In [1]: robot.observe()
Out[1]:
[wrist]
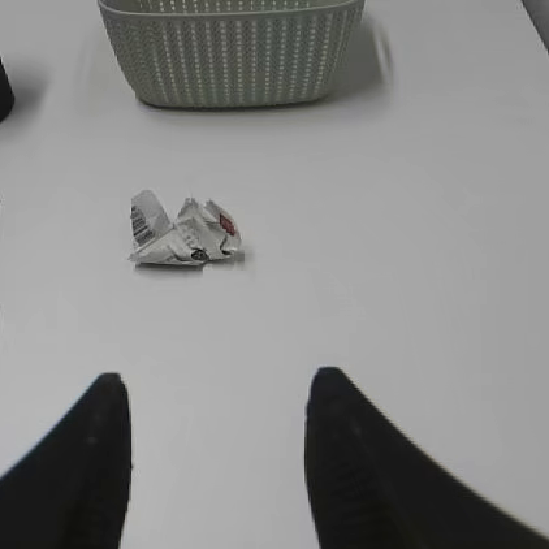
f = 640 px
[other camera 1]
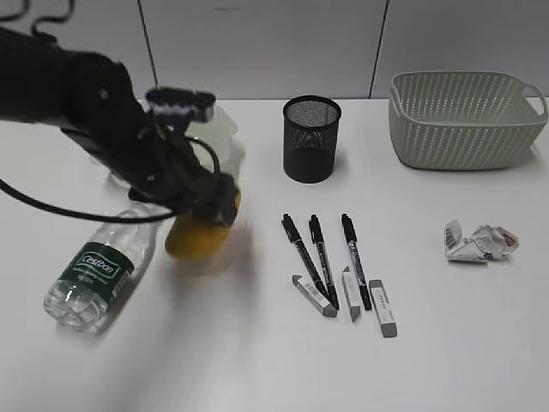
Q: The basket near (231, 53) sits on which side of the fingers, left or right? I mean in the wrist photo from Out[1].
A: right
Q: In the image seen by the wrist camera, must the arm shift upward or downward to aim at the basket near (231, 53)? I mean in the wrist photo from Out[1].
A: up
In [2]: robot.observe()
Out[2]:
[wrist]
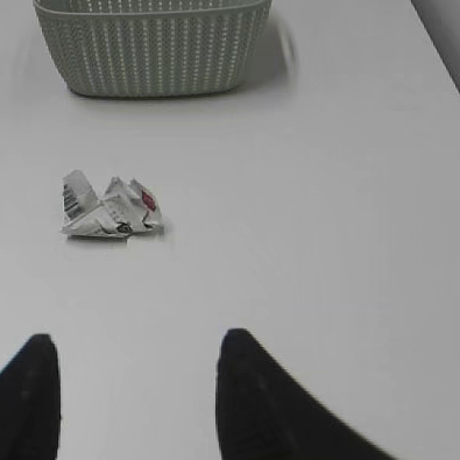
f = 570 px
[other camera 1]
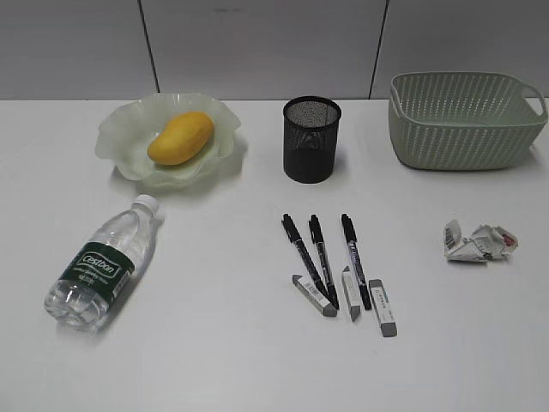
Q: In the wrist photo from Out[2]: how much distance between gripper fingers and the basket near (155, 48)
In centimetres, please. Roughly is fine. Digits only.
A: 39
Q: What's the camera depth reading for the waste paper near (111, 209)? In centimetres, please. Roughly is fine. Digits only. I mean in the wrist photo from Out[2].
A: 41
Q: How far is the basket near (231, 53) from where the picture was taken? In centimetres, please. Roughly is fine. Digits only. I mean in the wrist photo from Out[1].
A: 46
